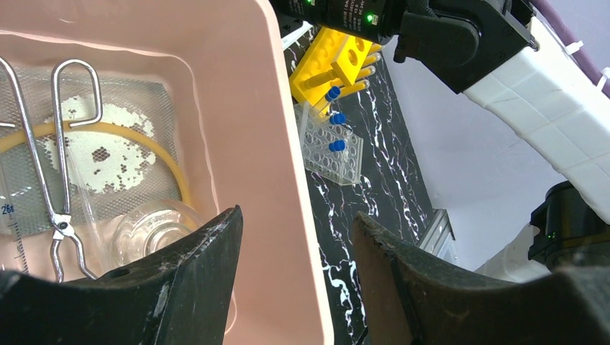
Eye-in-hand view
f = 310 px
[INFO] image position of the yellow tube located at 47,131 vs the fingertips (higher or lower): higher
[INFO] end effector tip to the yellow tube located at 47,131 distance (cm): 19.3
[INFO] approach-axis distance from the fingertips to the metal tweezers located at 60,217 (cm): 3.3
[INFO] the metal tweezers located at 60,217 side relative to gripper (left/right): left
